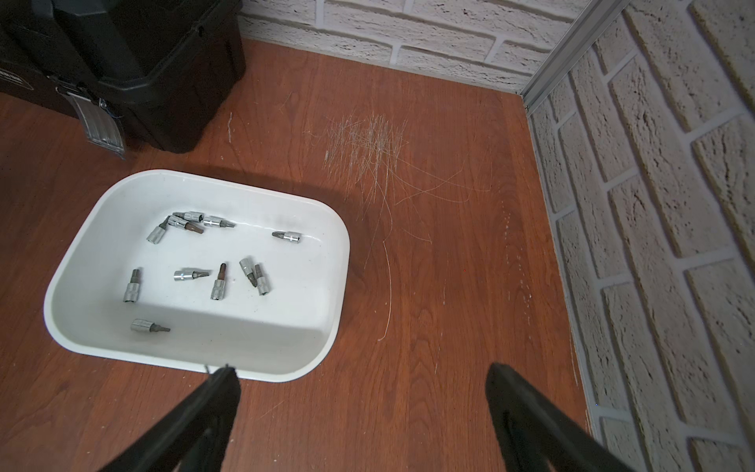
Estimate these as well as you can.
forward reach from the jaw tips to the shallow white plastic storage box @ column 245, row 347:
134 millimetres
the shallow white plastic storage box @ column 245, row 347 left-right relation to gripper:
left
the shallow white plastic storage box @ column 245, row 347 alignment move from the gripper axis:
left by 126 millimetres, down by 136 millimetres
